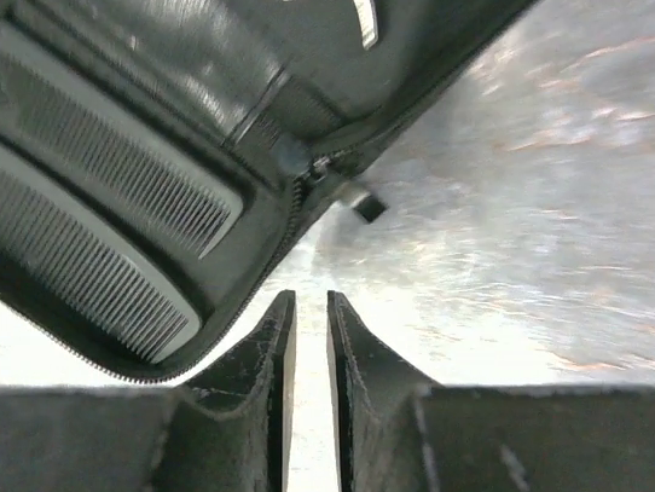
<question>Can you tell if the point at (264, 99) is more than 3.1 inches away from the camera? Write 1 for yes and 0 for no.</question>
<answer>1</answer>
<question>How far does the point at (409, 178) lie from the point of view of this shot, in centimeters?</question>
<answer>I'd say 14.0 centimeters.</answer>
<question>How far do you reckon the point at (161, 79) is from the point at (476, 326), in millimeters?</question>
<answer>Around 131 millimeters.</answer>
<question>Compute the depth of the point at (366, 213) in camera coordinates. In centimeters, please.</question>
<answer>Estimated at 14.9 centimeters.</answer>
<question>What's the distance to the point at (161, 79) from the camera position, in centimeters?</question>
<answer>About 13.5 centimeters from the camera.</answer>
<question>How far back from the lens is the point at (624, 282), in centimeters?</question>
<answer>14.8 centimeters or so.</answer>
